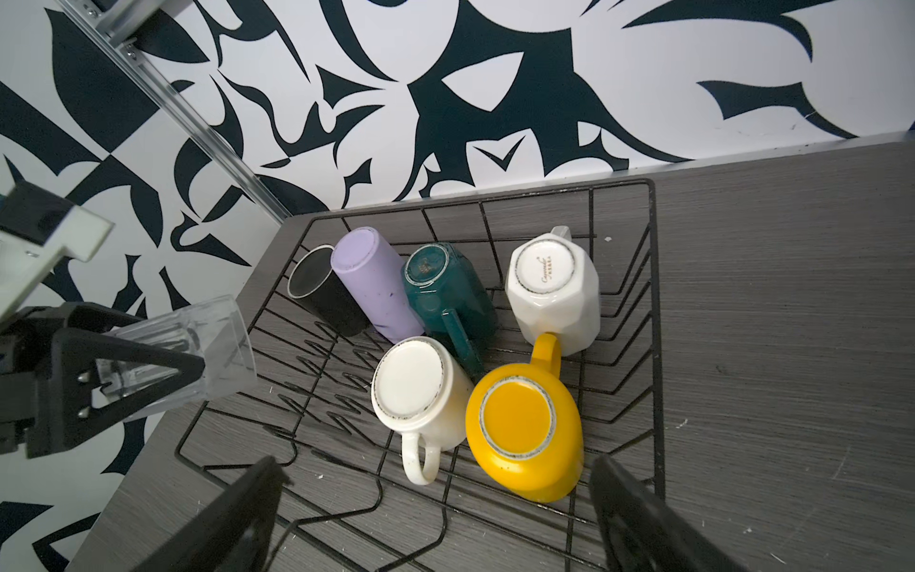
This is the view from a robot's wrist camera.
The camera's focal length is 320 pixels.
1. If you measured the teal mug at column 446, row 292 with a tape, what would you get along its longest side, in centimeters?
Based on the photo, the length of the teal mug at column 446, row 292 is estimated at 12.8 centimeters.
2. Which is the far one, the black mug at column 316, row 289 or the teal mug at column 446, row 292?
Between the black mug at column 316, row 289 and the teal mug at column 446, row 292, the one lying at greater depth is the black mug.
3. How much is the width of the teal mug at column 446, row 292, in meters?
The span of the teal mug at column 446, row 292 from edge to edge is 0.072 meters.
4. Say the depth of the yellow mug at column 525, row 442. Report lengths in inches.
The z-distance from the camera to the yellow mug at column 525, row 442 is 8.2 inches.
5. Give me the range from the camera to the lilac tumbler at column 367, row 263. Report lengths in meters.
From where the picture was taken, the lilac tumbler at column 367, row 263 is about 0.327 meters away.
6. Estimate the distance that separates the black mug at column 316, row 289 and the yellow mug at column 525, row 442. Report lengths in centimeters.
The Euclidean distance from the black mug at column 316, row 289 to the yellow mug at column 525, row 442 measures 28.7 centimeters.
